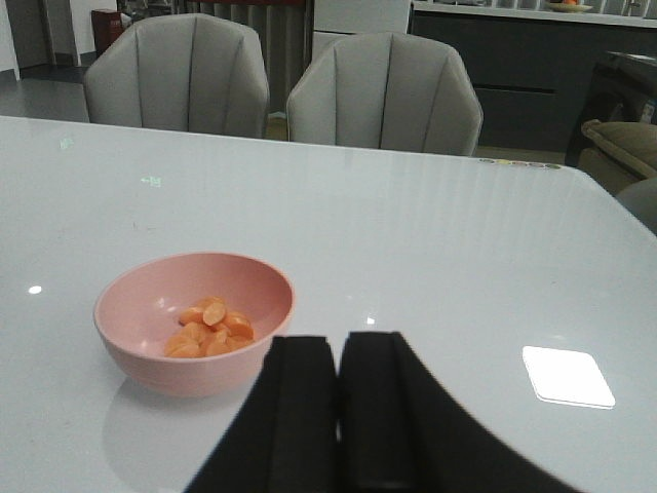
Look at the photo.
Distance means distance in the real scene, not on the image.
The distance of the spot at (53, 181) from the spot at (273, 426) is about 28 inches.
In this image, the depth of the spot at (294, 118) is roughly 49 inches.
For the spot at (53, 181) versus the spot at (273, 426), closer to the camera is the spot at (273, 426).
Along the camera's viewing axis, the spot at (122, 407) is 13 inches out.
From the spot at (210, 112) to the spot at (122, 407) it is 45 inches.
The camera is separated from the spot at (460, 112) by 47 inches.
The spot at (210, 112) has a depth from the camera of 55 inches.
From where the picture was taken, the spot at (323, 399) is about 4 inches away.
